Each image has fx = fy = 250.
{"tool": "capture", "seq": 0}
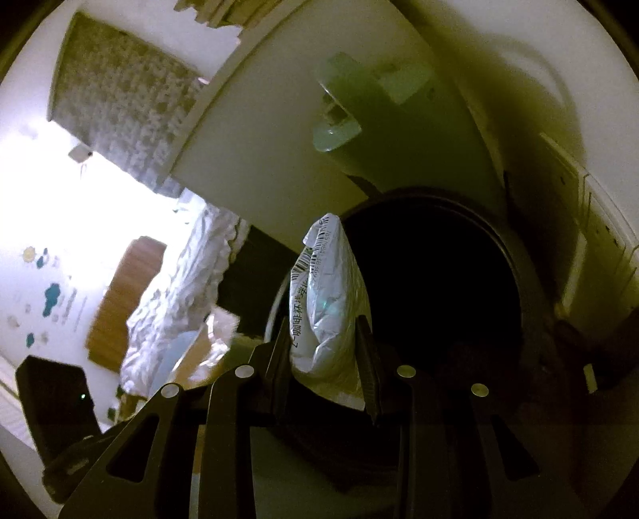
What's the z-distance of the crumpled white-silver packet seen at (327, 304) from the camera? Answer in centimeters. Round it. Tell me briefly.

10 centimetres, roughly.

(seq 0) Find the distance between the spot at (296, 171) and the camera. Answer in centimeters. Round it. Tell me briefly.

Close to 48 centimetres.

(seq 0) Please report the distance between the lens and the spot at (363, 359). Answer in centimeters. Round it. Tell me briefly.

Around 9 centimetres.

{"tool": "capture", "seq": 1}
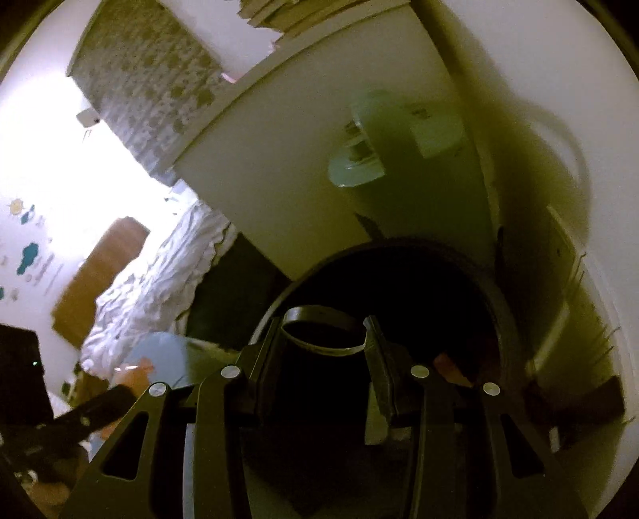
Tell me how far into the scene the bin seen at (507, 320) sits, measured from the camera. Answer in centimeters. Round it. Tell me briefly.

15 centimetres from the camera.

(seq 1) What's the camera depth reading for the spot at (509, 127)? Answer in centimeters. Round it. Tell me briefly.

23 centimetres.

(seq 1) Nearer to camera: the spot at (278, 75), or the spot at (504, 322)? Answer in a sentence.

Pretty sure it's the spot at (504, 322).

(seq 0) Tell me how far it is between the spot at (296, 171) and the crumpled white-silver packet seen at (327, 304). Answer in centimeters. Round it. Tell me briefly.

Close to 44 centimetres.

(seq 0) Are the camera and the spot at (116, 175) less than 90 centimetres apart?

nope

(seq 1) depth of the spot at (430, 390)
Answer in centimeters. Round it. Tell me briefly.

7 centimetres from the camera.

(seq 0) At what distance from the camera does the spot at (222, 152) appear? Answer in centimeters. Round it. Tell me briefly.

About 44 centimetres from the camera.

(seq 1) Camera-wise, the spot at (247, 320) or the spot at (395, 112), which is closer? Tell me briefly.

The spot at (395, 112), it seems.

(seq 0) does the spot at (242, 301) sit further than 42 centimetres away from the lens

yep

